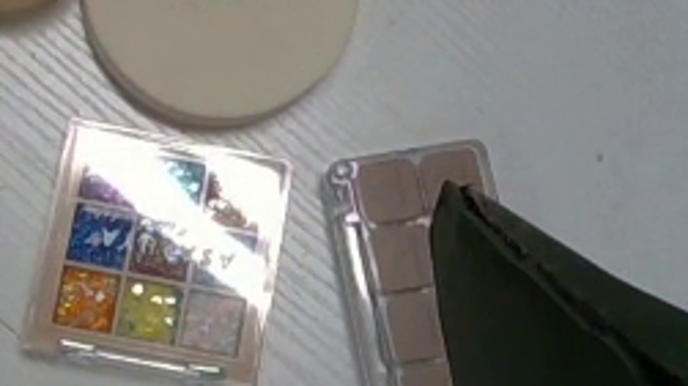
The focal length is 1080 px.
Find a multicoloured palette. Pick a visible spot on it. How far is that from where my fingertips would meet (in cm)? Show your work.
Where the fingertips would meet: at (147, 209), depth ≈ 14.9 cm
Multicoloured palette: at (165, 239), depth ≈ 32.8 cm
Ahead = object depth - fingertip depth = 32.8 - 14.9 = 17.9 cm
Right of the fingertips ≈ -0.2 cm
Down from the fingertips ≈ 2.9 cm
Distance = sqrt(ahead^2 + right^2 + down^2) = sqrt(17.9^2 + (-0.2)^2 + 2.9^2) = 18.1 cm
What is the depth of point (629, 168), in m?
0.356
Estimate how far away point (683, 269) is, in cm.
34.8
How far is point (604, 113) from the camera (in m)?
0.360
